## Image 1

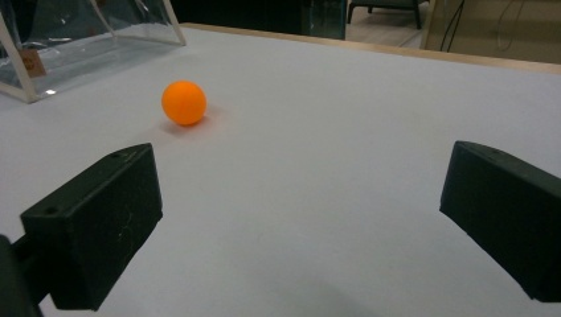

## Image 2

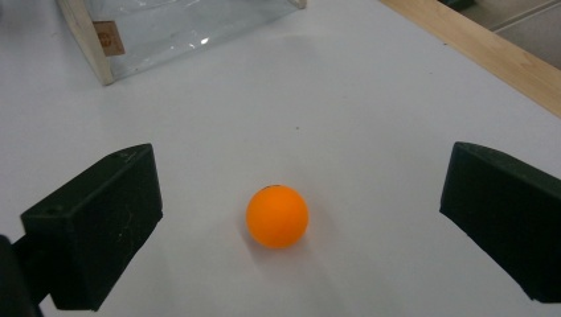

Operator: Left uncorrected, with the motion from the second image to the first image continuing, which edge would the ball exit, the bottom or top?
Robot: Top
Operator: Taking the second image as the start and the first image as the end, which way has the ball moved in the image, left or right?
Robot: Left
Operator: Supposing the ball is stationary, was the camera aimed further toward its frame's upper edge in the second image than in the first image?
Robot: Yes
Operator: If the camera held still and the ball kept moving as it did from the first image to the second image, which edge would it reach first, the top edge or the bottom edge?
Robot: The bottom edge
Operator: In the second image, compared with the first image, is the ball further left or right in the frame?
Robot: Right
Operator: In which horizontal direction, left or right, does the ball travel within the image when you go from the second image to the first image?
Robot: Left
